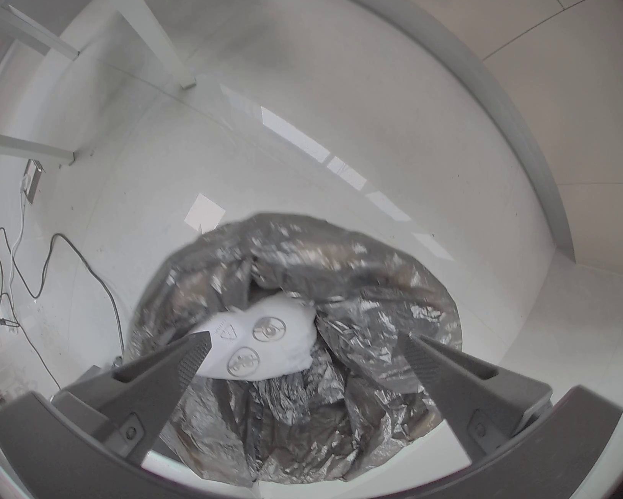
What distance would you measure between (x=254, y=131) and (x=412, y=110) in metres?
0.314

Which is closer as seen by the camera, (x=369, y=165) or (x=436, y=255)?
(x=369, y=165)

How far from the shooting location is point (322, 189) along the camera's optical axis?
324 millimetres

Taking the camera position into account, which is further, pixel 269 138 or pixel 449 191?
pixel 449 191

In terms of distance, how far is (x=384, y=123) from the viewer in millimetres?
319

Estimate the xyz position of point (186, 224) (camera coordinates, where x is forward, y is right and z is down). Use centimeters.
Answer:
(29.8, -21.1, -4.1)

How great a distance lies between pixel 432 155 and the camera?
0.344m

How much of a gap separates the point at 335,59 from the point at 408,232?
0.367m

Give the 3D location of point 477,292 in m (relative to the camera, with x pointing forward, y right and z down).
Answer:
(0.423, 0.425, 0.115)

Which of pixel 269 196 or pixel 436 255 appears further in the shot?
pixel 436 255

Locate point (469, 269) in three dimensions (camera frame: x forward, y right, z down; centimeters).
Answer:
(40.4, 37.7, 5.2)

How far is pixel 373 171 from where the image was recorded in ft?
1.087

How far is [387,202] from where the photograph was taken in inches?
13.57

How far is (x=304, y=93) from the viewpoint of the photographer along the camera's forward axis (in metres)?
0.290

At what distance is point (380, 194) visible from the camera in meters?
0.340

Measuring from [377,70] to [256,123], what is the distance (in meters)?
0.270

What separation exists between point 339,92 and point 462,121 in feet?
1.002

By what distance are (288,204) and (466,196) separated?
39.2 cm

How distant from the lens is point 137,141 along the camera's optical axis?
256 millimetres

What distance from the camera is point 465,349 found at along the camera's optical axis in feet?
1.505

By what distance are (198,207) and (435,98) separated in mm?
534
